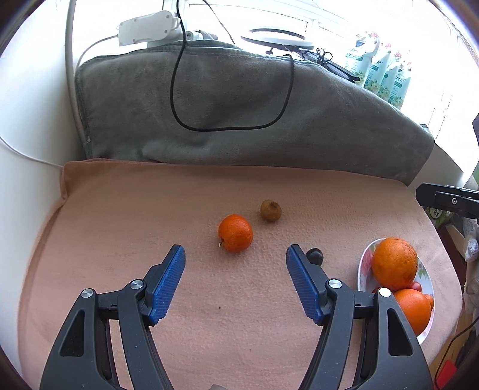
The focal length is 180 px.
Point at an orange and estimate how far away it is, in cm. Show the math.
Location: (235, 232)
Endpoints: (230, 215), (240, 250)
Size in the image = √((240 − 230)² + (250 − 215)²) = 36 px
Real size ≈ 4.0 cm
Depth = focal length × real size ÷ size in the image = 180 × 4.0 ÷ 36 = 20.0 cm
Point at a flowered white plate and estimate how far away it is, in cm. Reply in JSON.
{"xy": [366, 280], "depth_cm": 17.0}
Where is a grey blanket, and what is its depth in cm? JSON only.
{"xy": [333, 125], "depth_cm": 24.3}
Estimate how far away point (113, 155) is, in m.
0.262
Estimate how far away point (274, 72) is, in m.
0.202
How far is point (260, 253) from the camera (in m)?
0.209
